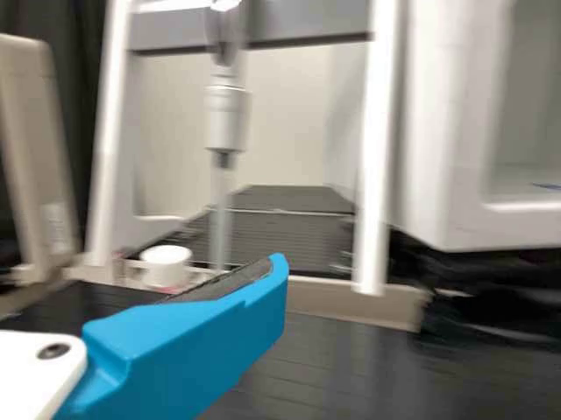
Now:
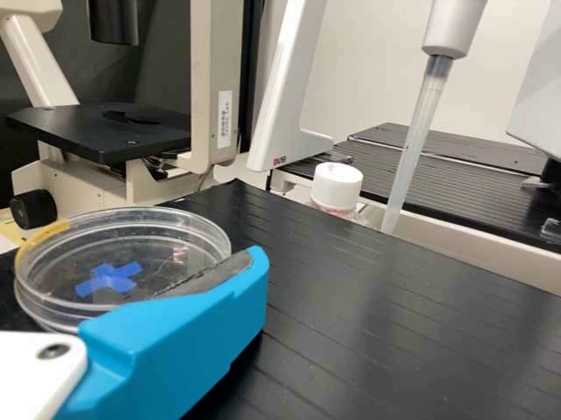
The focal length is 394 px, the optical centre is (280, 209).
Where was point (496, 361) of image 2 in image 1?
[265, 392]
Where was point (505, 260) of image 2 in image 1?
[316, 297]
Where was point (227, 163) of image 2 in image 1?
[69, 265]
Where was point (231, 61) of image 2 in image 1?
[53, 176]
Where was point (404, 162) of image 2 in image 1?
[216, 237]
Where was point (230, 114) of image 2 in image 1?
[61, 221]
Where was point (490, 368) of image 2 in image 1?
[258, 399]
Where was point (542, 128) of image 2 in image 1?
[339, 181]
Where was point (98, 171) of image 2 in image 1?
out of view
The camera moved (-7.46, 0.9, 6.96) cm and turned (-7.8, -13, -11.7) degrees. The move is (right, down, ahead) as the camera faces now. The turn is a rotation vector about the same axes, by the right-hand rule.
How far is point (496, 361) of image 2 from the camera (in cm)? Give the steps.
In image 1: (265, 392)
Lens distortion: small
With the camera's turn undone = (265, 392) rotated by (7.8, 13, 11.7) degrees = (323, 334)
Shift in x = 323 - 496 = -173 px
Pixels from centre = 323 - 280 = 43 px
Depth = (focal length * move right - pixels from centre * move ahead) / shift = (394 * (-7.46) - 43 * 6.96) / (-173) = (-2939.24 - 299.28) / (-173) = -3238.52 / (-173) = 18.7 cm
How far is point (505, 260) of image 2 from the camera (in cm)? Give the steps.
In image 1: (316, 297)
Lens distortion: small
With the camera's turn undone = (316, 297) rotated by (7.8, 13, 11.7) degrees = (393, 259)
Shift in x = 393 - 505 = -112 px
Pixels from centre = 393 - 280 = 113 px
Depth = (focal length * move right - pixels from centre * move ahead) / shift = (394 * (-7.46) - 113 * 6.96) / (-112) = (-2939.24 - 786.48) / (-112) = -3725.72 / (-112) = 33.3 cm
